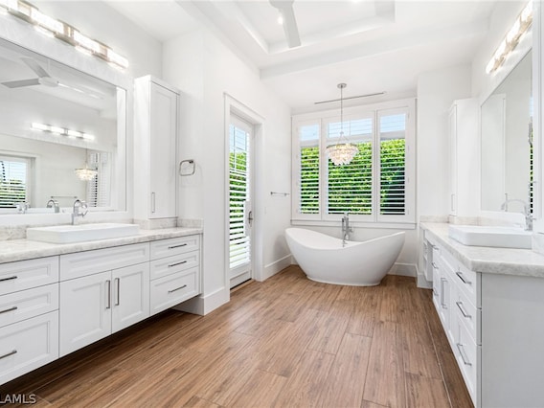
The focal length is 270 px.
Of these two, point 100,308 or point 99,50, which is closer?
point 100,308

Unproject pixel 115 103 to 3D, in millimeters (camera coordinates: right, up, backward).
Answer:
(-1480, 947, -2579)

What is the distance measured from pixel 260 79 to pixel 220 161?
1.58m

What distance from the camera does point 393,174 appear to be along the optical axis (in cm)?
428

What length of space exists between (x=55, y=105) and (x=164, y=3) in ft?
4.24

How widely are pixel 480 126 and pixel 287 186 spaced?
9.13 feet

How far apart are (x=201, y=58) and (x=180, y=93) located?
0.41 metres

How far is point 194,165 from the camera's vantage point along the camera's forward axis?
9.01ft

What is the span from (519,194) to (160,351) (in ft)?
10.0

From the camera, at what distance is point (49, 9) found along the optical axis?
2.07 m

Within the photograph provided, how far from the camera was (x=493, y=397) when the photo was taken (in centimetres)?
129

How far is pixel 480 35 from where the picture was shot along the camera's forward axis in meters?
2.80

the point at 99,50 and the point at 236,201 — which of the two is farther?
the point at 236,201

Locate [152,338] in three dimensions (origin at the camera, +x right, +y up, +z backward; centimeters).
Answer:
(-98, -111, -225)

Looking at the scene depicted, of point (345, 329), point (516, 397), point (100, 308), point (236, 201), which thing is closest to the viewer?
point (516, 397)

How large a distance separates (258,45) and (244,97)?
0.60 m

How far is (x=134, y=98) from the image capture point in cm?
269

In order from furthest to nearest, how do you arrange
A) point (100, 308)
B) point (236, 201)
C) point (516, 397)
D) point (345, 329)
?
point (236, 201) > point (345, 329) > point (100, 308) > point (516, 397)

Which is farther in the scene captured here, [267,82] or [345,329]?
[267,82]

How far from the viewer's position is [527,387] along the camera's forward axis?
1.25 m

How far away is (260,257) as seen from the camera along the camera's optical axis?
3861 millimetres

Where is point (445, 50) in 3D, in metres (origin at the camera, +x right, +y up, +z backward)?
(1.98, 1.75, -3.06)

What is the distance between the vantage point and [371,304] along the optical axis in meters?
2.98
